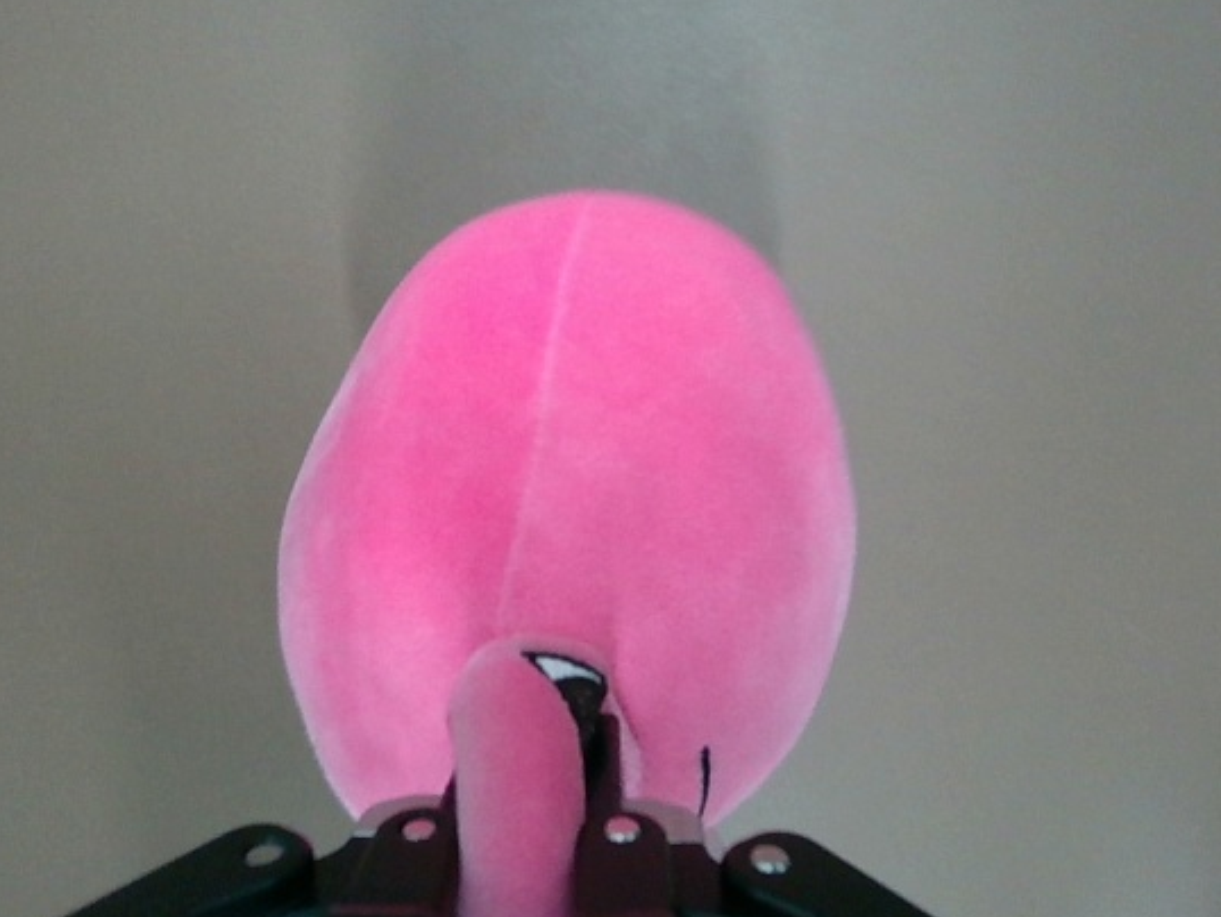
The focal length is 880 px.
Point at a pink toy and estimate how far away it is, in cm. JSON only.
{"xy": [577, 461], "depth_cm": 18.5}
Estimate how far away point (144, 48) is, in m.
0.312
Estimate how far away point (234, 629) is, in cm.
36.7
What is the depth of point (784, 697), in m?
0.207
